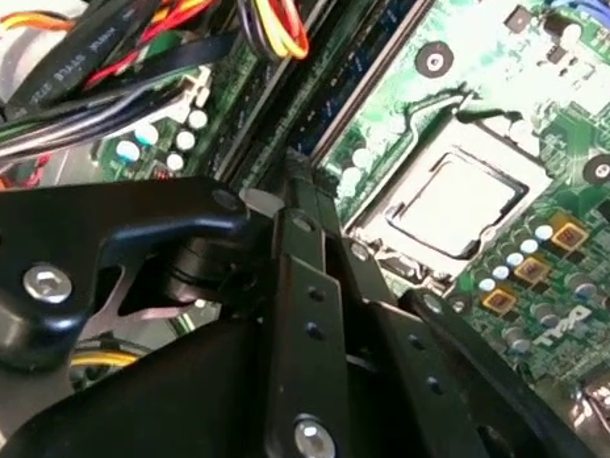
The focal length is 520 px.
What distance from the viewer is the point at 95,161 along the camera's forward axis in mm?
189

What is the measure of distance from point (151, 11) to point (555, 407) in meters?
0.252

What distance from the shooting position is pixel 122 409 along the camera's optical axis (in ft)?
0.202

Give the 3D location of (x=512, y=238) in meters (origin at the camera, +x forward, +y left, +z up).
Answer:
(0.200, -0.076, -0.004)

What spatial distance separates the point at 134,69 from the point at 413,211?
0.112 m

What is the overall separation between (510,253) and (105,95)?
15.6cm

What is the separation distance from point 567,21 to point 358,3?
61 millimetres

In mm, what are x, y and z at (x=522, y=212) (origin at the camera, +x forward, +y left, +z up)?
(194, -78, 6)

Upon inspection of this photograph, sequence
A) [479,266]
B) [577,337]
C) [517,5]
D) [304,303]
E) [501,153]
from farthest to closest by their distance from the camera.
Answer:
[577,337] > [479,266] > [501,153] > [517,5] > [304,303]

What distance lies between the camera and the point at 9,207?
0.252 ft

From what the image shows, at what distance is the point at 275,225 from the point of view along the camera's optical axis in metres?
0.118

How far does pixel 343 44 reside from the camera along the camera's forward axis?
15.8cm

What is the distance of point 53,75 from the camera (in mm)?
109

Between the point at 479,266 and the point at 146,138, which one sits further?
the point at 479,266

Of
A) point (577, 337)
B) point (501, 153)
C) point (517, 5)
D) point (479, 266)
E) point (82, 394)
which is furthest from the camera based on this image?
point (577, 337)

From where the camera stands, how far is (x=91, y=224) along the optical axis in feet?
0.275

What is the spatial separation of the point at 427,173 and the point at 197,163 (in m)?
0.079

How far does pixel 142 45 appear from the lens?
111mm

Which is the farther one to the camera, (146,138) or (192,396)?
(146,138)

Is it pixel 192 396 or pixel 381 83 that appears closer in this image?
pixel 192 396

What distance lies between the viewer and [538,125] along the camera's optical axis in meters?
0.179

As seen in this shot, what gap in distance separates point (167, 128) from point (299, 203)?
6.2 cm

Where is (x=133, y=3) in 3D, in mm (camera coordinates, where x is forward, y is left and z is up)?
(95, 32, 42)
